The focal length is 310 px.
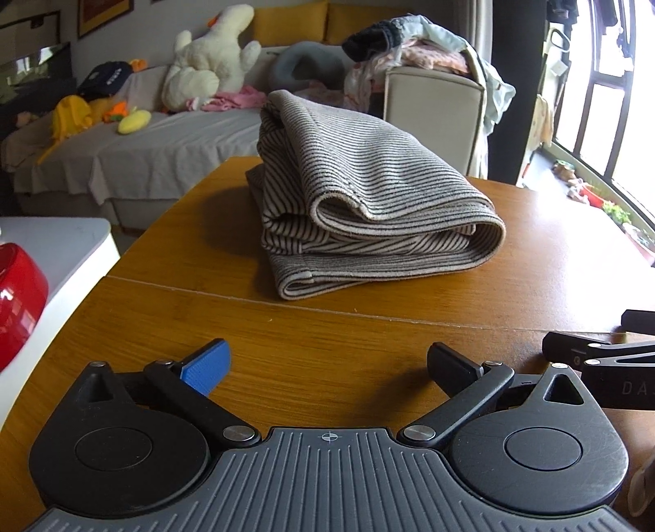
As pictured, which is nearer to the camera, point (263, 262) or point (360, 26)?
point (263, 262)

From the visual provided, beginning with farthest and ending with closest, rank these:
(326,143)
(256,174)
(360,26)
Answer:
(360,26) → (256,174) → (326,143)

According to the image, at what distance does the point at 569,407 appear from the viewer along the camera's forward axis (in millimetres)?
56

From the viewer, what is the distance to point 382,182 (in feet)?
0.64

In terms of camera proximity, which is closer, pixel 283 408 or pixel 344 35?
pixel 283 408

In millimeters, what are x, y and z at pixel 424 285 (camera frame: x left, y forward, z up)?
(-64, 199, -10)

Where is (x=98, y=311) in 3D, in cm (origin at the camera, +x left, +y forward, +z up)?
(16.1, 16.8, -2.9)

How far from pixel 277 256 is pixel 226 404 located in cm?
9.9

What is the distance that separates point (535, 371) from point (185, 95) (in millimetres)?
1497

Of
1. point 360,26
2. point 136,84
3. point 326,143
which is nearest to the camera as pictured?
point 326,143

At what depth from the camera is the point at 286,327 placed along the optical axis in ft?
0.56

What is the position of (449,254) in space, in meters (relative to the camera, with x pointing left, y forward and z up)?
(-0.087, 0.211, 0.011)

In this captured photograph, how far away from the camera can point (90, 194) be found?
0.98 m

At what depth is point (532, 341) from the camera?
16.2cm

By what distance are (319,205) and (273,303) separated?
6.6 cm

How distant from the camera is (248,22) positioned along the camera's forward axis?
1.06 m

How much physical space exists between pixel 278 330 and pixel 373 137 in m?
0.17

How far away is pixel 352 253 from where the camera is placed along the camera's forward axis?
7.83 inches

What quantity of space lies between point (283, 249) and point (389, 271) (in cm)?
7.0

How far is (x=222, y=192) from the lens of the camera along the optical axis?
0.995 ft

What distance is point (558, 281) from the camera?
0.680 ft

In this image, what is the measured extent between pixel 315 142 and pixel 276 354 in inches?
4.90

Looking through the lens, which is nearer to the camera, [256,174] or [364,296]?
[364,296]
